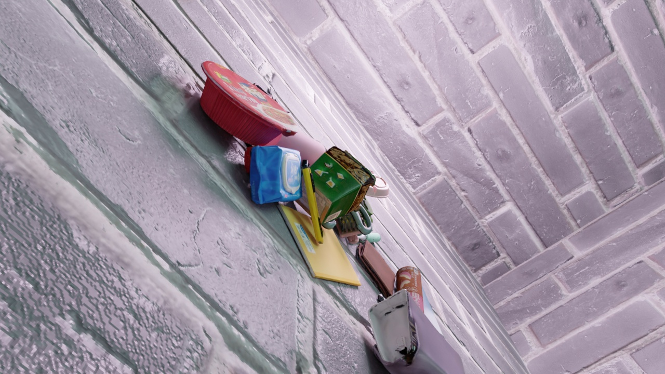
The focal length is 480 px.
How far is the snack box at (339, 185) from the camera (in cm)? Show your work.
Edge pixels: (332, 146), (357, 211)
Physical size parallel to the image plane ≈ 13.3 cm
Size in the image = √((357 - 332)² + (211 - 146)²) = 70 px
Depth = focal length · physical size / size in the image = 480 · 13.3 / 70 = 91.2 cm
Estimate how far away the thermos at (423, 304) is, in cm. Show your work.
Edge pixels: (415, 273), (439, 332)
Physical size parallel to the image plane ≈ 15.0 cm
Size in the image = √((439 - 415)² + (332 - 273)²) = 64 px
Depth = focal length · physical size / size in the image = 480 · 15.0 / 64 = 112.5 cm
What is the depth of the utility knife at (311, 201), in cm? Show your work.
Edge pixels: (303, 159), (320, 244)
Physical size parallel to the image plane ≈ 15.1 cm
Size in the image = √((320 - 303)² + (244 - 159)²) = 87 px
Depth = focal length · physical size / size in the image = 480 · 15.1 / 87 = 83.3 cm
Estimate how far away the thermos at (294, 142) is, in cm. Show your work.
Edge pixels: (265, 145), (326, 149)
Physical size parallel to the image plane ≈ 13.0 cm
Size in the image = √((326 - 265)² + (149 - 145)²) = 61 px
Depth = focal length · physical size / size in the image = 480 · 13.0 / 61 = 102.3 cm
